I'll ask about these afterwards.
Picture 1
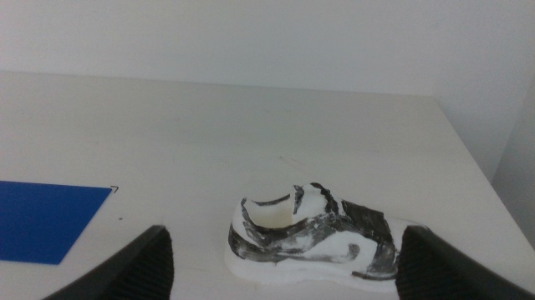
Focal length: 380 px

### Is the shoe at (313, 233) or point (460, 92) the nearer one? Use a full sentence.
Between the shoe at (313, 233) and point (460, 92), the one more in the foreground is the shoe at (313, 233).

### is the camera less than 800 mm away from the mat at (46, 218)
Yes

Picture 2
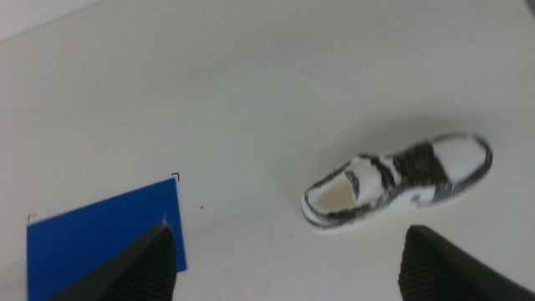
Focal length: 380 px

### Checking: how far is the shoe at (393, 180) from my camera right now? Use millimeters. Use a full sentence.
The shoe at (393, 180) has a depth from the camera of 283 mm.

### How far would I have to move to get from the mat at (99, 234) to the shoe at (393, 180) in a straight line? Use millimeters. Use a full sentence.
The direct distance between the mat at (99, 234) and the shoe at (393, 180) works out to 325 mm.

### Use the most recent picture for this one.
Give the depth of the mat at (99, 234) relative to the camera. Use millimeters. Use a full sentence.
The mat at (99, 234) lies at roughly 429 mm from the camera.

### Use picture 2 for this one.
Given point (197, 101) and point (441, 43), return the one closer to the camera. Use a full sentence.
In the comparison between point (197, 101) and point (441, 43), the closer to the camera is point (441, 43).

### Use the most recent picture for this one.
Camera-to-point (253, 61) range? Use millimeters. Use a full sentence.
The distance from the camera to point (253, 61) comes out to 442 mm.

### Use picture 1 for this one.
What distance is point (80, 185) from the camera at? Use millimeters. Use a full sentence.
The z-distance from the camera to point (80, 185) is 402 mm.

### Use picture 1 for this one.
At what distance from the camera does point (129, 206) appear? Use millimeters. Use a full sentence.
The camera is separated from point (129, 206) by 373 mm.

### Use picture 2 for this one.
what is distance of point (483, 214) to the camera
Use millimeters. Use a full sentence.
Looking through the camera, point (483, 214) is about 316 mm away.

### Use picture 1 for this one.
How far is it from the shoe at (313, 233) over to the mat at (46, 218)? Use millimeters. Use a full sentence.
From the shoe at (313, 233) to the mat at (46, 218) it is 254 mm.

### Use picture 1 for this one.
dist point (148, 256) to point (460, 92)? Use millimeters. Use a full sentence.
As the crow flies, point (148, 256) to point (460, 92) is 629 mm.

